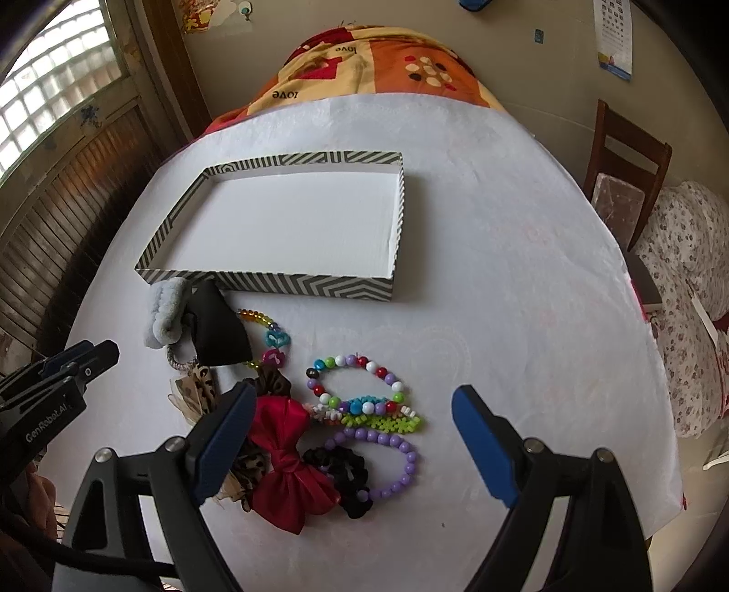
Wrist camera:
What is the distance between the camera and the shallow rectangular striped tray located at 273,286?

Depth: 10.4in.

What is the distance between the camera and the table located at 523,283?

Depth: 10.3in.

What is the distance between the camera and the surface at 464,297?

Depth: 10.2in.

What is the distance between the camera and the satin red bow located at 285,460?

Depth: 6.8in.

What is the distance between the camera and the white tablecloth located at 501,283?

Depth: 10.4in.

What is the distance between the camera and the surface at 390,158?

Depth: 13.8in.

